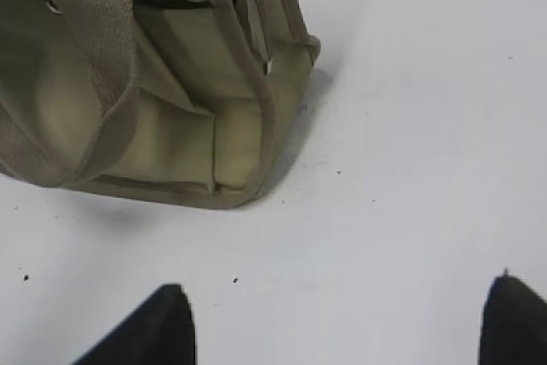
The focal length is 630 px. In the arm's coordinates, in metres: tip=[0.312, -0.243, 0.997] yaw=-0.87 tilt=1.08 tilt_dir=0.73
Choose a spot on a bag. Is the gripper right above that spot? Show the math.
Bag: pixel (125, 57)
Where the gripper would land: below the picture
Gap right in the picture ≈ -0.112 m
Gap up in the picture ≈ 0.207 m
Picture right, in the arm's axes = (cos(yaw), sin(yaw)) = (cos(-0.87), sin(-0.87)) = (0.645, -0.764)
Picture up, in the arm's axes = (-sin(yaw), cos(yaw)) = (0.764, 0.645)
Move = gap right × picture right + gap up × picture up = -0.112 × (0.645, -0.764) + 0.207 × (0.764, 0.645) = (0.086, 0.219) m
Goal = tip + move = (0.312, -0.243) + (0.086, 0.219) = (0.398, -0.024) m
Length of the move = √(0.086² + 0.219²) = 0.235 m
Lined up (within 0.02 m)? 0.235 ≥ 0.02, so no
